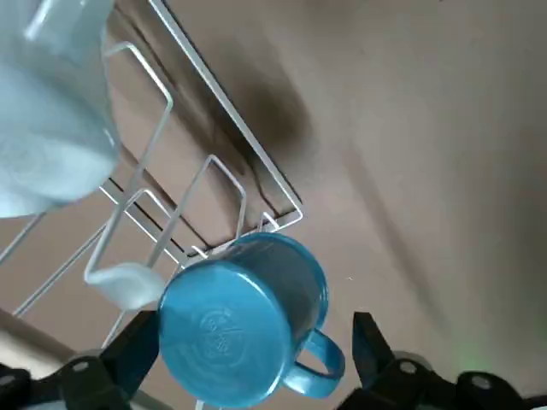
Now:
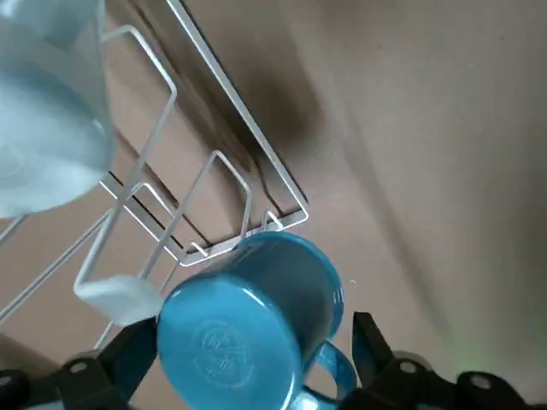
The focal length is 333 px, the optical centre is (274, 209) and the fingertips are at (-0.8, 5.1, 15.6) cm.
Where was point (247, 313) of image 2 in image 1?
[242, 297]
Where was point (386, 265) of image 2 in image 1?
[383, 264]
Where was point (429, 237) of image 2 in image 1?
[423, 235]
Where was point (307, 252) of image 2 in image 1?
[296, 252]
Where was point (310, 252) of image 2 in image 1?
[300, 252]
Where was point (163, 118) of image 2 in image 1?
[160, 126]
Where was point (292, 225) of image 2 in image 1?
[287, 225]
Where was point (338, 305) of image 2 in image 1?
[324, 298]
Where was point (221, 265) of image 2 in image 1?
[218, 257]
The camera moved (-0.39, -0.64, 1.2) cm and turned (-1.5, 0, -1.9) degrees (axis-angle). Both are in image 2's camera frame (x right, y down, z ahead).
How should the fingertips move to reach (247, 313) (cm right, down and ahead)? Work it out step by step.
Same point in image 1: (242, 297)
Lens distortion: small
With the camera's turn undone = (242, 297) rotated by (1.5, 0, 1.9) degrees = (239, 287)
Shift in y = 287 - 313 = -26 px
Pixels from centre = 287 - 209 = 78 px
Depth = (focal length * move down - pixels from centre * move ahead) / shift = (333 * (-0.64) - 78 * 1.2) / (-26) = (-213.12 - 93.6) / (-26) = -306.72 / (-26) = 11.8 cm
Right of the camera = (x - centre x) * depth / focal length = (247 - 274) * 11.8 / 333 = -1.0 cm
Down from the camera = (y - centre y) * depth / focal length = (313 - 209) * 11.8 / 333 = 3.7 cm
Offset = (right, down, depth) - fingertips = (-1.0, 3.7, 11.8) - (-0.8, 5.1, 15.6) = (-0.2, -1.4, -3.8) cm
Between the fingers? no
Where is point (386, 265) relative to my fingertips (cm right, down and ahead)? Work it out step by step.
Same point in image 1: (383, 264)
Lens distortion: small
With the camera's turn undone = (383, 264) rotated by (1.5, 0, 1.9) degrees = (381, 259)
Shift in y = 259 - 265 = -6 px, too small to triangulate
Depth by eye ~ 31.1 cm
Right of the camera = (x - centre x) * depth / focal length = (386 - 274) * 31.1 / 333 = 10.5 cm
Down from the camera = (y - centre y) * depth / focal length = (265 - 209) * 31.1 / 333 = 5.2 cm
Offset = (right, down, depth) - fingertips = (10.5, 5.2, 31.1) - (-0.8, 5.1, 15.6) = (11.3, 0.1, 15.5) cm
Between the fingers? no
